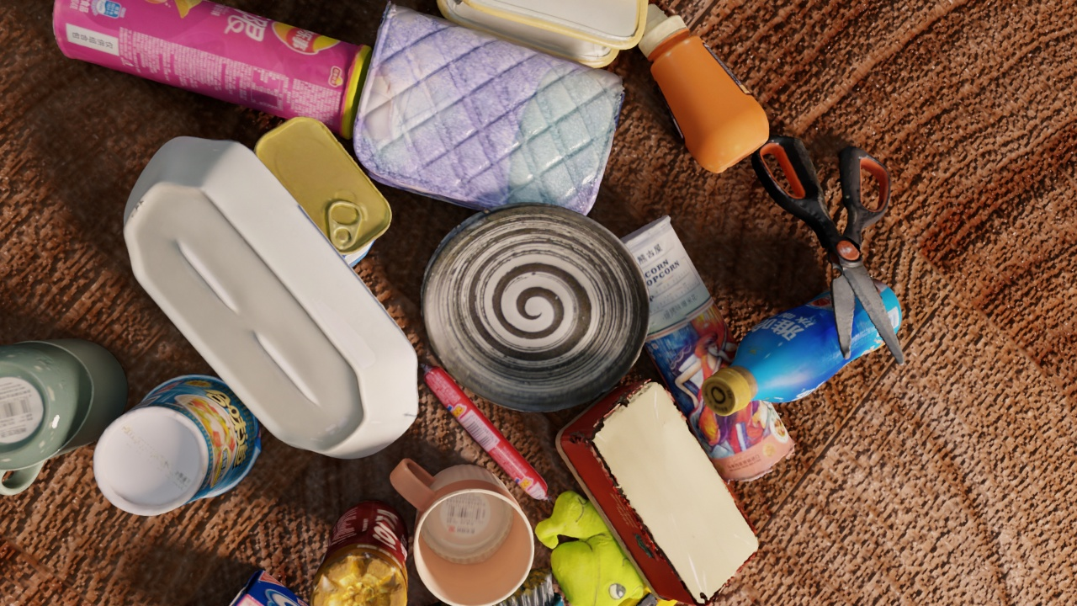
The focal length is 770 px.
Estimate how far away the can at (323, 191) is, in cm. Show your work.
Opposite edges: (277, 126), (375, 241)
Physical size across the line of sight ~ 11.2 cm
Size in the image = sqrt((375 - 277)**2 + (241 - 126)**2) = 151 px
Depth = focal length * physical size / size in the image = 770 * 11.2 / 151 = 57.1 cm
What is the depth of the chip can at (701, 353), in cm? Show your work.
Opposite edges: (630, 232), (764, 475)
Physical size across the line of sight ~ 22.5 cm
Size in the image = sqrt((764 - 630)**2 + (475 - 232)**2) = 277 px
Depth = focal length * physical size / size in the image = 770 * 22.5 / 277 = 62.5 cm
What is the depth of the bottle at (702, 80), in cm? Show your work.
Opposite edges: (648, 5), (756, 150)
Physical size across the line of sight ~ 15.0 cm
Size in the image = sqrt((756 - 648)**2 + (150 - 5)**2) = 181 px
Depth = focal length * physical size / size in the image = 770 * 15.0 / 181 = 63.8 cm
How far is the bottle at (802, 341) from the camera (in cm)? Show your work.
Opposite edges: (703, 393), (900, 308)
Physical size across the line of sight ~ 16.6 cm
Size in the image = sqrt((900 - 703)**2 + (393 - 308)**2) = 215 px
Depth = focal length * physical size / size in the image = 770 * 16.6 / 215 = 59.5 cm
